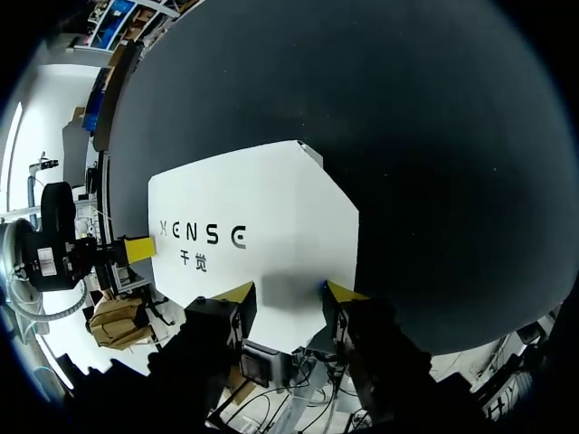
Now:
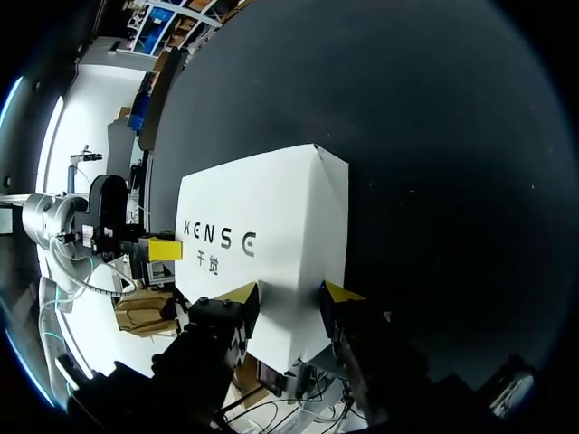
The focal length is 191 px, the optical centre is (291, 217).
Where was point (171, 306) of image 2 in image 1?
[142, 312]
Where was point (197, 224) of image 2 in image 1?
[176, 224]
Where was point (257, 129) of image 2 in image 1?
[229, 125]
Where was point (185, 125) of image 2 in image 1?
[146, 122]
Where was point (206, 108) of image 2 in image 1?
[169, 104]
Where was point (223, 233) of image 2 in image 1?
[209, 230]
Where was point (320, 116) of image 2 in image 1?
[296, 114]
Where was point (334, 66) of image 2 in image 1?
[310, 65]
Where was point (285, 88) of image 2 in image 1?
[258, 84]
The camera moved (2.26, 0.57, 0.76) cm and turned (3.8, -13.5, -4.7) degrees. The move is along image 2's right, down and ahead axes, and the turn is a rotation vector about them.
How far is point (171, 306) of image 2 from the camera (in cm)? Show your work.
In image 1: (142, 312)
Lens distortion: too large to triangulate
Depth by eye ≈ 171.7 cm
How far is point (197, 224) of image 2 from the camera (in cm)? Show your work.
In image 1: (176, 224)
Lens distortion: too large to triangulate
Depth by eye ≈ 17.3 cm
